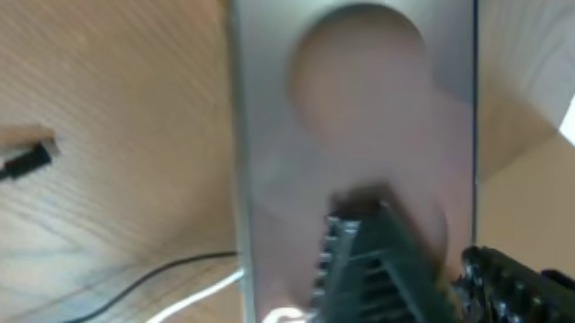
Do you know how far the fingertips are from the phone at pixel column 352, row 100? -> Approx. 3.1 inches
